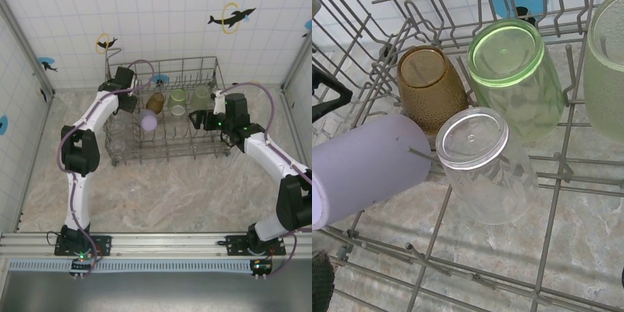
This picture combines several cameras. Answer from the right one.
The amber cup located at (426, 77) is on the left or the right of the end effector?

left

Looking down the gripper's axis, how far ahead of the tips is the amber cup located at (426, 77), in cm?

roughly 21.9 centimetres

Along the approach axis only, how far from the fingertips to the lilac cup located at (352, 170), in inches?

roughly 5.8 inches

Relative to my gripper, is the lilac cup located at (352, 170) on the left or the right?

left

